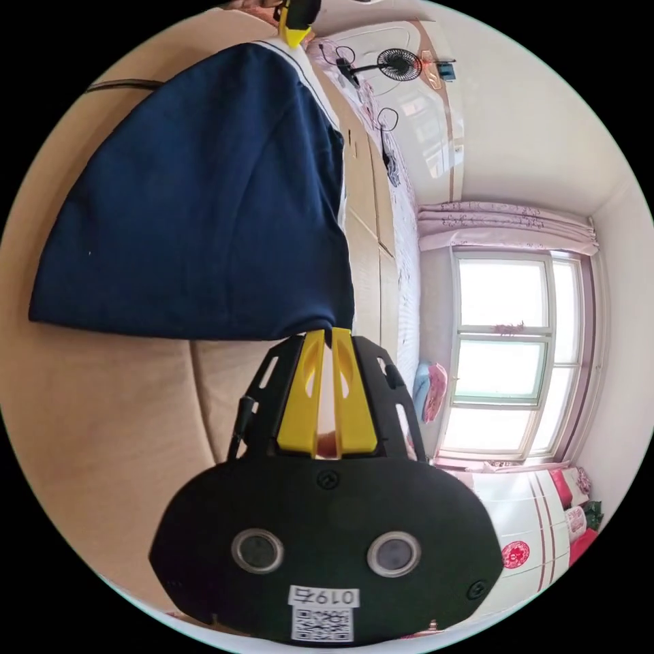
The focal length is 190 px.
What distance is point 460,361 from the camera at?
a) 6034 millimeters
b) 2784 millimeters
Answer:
b)
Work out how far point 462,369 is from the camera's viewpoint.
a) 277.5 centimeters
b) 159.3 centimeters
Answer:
a)
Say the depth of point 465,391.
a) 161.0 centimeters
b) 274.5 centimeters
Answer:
b)
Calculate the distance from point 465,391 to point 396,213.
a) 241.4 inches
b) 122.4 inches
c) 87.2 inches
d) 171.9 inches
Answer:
b)
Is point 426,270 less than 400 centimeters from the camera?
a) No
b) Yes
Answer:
b)
